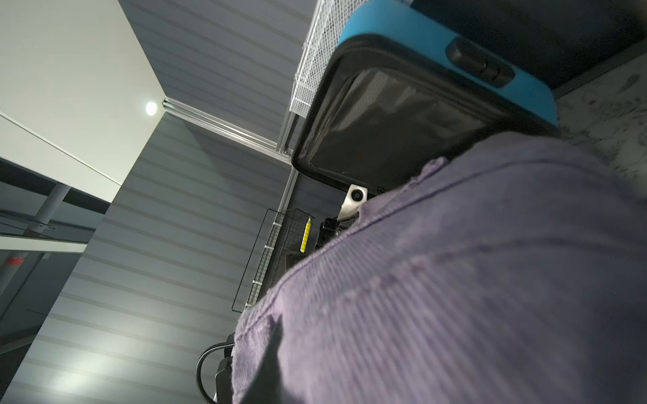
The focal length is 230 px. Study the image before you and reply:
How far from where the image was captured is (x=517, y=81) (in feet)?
0.88

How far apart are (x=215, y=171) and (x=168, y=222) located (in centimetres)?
23.6

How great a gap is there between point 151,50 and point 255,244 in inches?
26.00

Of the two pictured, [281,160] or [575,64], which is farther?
[281,160]

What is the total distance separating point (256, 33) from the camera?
52.5 centimetres

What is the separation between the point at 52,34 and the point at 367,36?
1.65 meters

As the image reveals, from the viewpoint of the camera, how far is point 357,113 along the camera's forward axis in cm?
33.8

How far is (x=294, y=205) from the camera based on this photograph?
37.24 inches

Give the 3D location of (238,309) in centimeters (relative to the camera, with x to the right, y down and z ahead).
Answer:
(-26.0, 37.2, 80.1)

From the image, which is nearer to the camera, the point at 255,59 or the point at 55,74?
the point at 255,59

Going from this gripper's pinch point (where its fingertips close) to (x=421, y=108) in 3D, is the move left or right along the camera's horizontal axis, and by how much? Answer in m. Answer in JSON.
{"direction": "right", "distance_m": 0.145}

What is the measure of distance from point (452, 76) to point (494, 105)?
0.06 meters

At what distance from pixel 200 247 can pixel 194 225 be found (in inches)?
3.15

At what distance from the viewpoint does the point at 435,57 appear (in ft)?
0.80

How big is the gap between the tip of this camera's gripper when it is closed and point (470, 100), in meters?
0.29

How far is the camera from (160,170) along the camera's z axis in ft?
2.74

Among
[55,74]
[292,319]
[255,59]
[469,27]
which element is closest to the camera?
[292,319]

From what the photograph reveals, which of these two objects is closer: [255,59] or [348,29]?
[348,29]

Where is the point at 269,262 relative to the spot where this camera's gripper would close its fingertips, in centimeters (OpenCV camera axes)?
(-16.0, 17.8, 75.9)

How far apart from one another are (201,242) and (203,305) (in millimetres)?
202

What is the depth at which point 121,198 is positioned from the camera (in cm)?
77.9

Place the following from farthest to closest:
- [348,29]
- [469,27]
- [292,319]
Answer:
1. [469,27]
2. [348,29]
3. [292,319]

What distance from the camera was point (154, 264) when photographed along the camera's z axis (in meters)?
0.77

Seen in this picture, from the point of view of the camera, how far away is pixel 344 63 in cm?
26.1

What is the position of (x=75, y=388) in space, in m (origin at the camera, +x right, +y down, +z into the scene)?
(-0.672, 0.512, 0.643)

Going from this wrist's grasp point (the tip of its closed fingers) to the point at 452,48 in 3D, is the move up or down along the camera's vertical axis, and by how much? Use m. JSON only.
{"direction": "up", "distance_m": 0.199}

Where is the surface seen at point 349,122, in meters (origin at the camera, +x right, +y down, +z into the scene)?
(0.059, -0.112, 0.360)
